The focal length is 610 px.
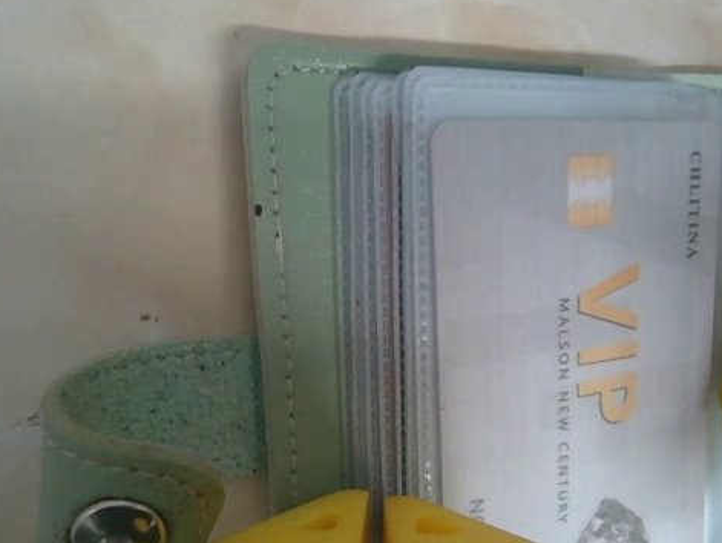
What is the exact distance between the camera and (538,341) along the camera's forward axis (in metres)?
0.093

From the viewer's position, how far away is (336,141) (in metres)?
0.089

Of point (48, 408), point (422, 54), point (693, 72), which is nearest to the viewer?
point (48, 408)

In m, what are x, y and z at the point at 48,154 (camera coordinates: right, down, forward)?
(-0.041, -0.015, 0.080)

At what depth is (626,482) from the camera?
103 millimetres

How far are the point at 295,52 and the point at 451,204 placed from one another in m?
0.032

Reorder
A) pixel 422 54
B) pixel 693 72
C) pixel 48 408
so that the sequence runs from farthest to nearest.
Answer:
1. pixel 693 72
2. pixel 422 54
3. pixel 48 408

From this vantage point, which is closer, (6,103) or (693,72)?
(6,103)

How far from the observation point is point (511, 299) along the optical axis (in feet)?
0.298

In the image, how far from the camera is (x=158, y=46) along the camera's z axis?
0.084 meters

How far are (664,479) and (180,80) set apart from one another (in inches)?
4.14

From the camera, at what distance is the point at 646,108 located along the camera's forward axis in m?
0.098

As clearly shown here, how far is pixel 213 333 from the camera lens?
0.292ft

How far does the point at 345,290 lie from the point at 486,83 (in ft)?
0.120

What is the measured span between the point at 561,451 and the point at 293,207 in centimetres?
5.8

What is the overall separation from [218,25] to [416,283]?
0.150ft

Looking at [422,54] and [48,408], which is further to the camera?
[422,54]

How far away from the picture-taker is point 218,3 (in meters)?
0.087

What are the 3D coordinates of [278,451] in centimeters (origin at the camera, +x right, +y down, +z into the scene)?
(-1.2, 2.6, 8.7)

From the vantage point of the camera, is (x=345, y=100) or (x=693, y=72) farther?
(x=693, y=72)

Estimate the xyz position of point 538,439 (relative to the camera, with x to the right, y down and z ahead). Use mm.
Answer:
(29, 27, 95)

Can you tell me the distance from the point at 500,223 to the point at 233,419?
49 millimetres

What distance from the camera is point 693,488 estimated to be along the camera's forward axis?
0.110 metres
